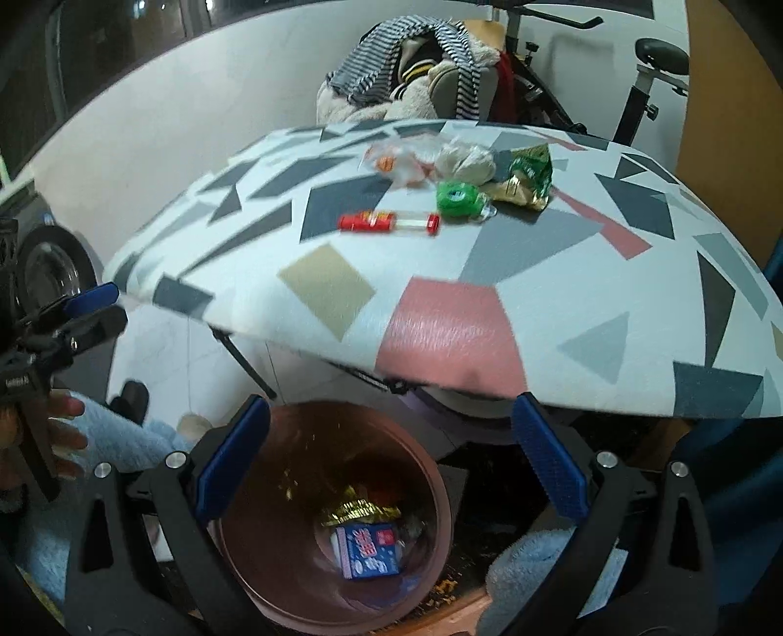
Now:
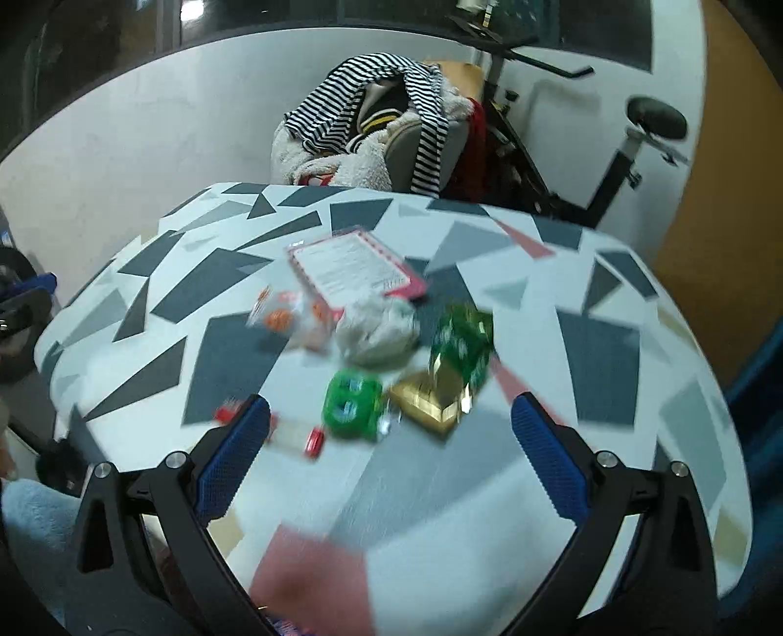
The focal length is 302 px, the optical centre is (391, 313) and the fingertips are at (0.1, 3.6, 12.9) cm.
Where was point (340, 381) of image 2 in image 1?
[446, 185]
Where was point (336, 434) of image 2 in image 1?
[448, 219]
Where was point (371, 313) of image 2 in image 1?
[462, 147]
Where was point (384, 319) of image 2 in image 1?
[473, 150]
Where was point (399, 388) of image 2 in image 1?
[490, 192]
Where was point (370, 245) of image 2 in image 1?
[440, 137]
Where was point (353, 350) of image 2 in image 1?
[449, 174]
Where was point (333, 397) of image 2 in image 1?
[445, 191]
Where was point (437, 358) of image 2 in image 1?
[515, 172]
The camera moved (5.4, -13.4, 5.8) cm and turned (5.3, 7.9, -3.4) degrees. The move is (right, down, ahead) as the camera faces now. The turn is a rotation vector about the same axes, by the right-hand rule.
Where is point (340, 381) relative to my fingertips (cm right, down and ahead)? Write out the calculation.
In image 1: (446, 185)
Lens distortion: too large to triangulate
Estimated depth ~ 20.1 cm
Right of the camera ~ -3.5 cm
Down from the camera ~ 4.7 cm
Offset = (right, down, depth) - fingertips = (-3.5, 4.7, 20.1) - (0.1, 3.6, 12.9) = (-3.6, 1.1, 7.2) cm
Between the fingers? no
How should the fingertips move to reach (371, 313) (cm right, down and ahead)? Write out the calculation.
In image 1: (462, 147)
Lens distortion: too large to triangulate
Estimated depth ~ 21.9 cm
Right of the camera = (x - centre x) * depth / focal length = (371 - 391) * 21.9 / 302 = -1.5 cm
Down from the camera = (y - centre y) * depth / focal length = (313 - 313) * 21.9 / 302 = 0.0 cm
Offset = (right, down, depth) - fingertips = (-1.5, 0.0, 21.9) - (0.1, 3.6, 12.9) = (-1.6, -3.6, 9.0) cm
Between the fingers? no
